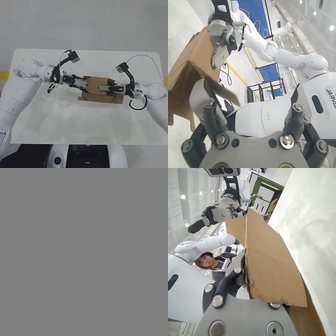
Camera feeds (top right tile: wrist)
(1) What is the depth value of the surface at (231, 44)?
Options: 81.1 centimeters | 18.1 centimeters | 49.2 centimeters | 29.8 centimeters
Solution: 18.1 centimeters
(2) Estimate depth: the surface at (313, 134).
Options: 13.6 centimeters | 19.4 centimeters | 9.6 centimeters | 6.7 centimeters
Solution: 6.7 centimeters
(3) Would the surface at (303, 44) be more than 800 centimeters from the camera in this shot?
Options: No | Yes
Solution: No
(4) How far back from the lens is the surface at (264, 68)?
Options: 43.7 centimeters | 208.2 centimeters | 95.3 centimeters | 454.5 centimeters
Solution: 454.5 centimeters
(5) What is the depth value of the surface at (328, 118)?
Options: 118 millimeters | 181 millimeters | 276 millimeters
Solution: 276 millimeters
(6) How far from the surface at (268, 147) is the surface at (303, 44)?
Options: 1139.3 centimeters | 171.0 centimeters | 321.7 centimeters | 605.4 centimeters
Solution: 605.4 centimeters
